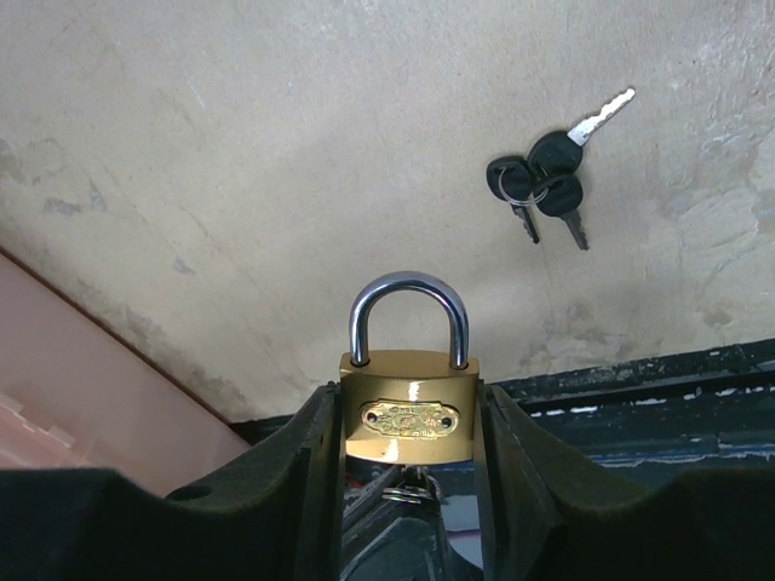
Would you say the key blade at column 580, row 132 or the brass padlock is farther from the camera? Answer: The key blade lies farther out.
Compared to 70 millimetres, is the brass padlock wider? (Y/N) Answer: N
